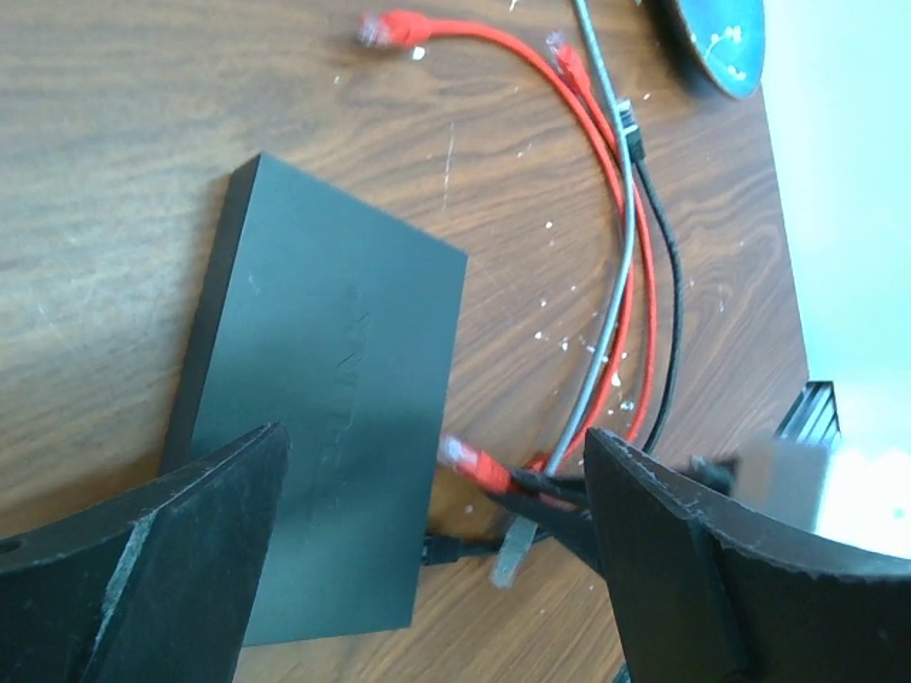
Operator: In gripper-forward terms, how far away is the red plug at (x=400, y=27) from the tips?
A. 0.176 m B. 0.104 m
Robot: A. 0.176 m
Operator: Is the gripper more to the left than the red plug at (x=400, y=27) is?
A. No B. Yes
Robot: A. No
